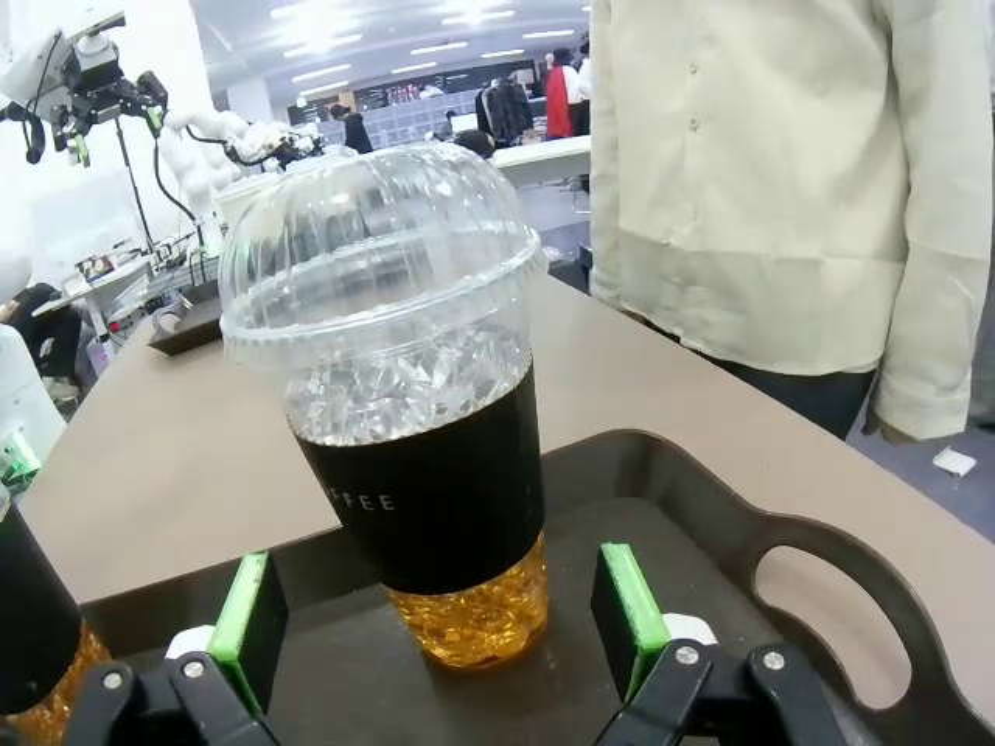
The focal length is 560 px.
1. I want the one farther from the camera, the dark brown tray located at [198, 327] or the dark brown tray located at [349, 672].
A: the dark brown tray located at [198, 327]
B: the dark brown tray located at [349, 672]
A
